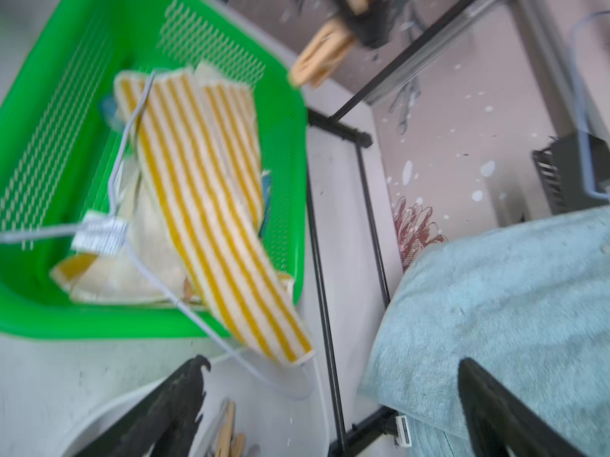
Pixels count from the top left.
how far left-right is the basket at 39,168 relative to the hand
A rough figure will do.
0.24 m to the left
how far left-right is the striped towel at 181,149 relative to the hand
A rough figure will do.
0.17 m to the left
how far left-right is the blue towel at 517,297 relative to the hand
A rough figure will do.
0.24 m to the right
In the approach direction, what's the distance between the fingertips and the basket? A rough figure will do.
0.14 m
Along the line the hand is pointing, how far ahead of the fingertips does the blue towel at 517,297 lie? A rough figure will do.
0.20 m
In camera terms, does the TCP go up or down to point at the striped towel at 181,149?
up
Project the fingertip-to-striped towel at 181,149 vector onto the approach axis: how long is it? A rough figure will do.
0.23 m
I want to point straight at the basket. In my camera view, up or down?
up
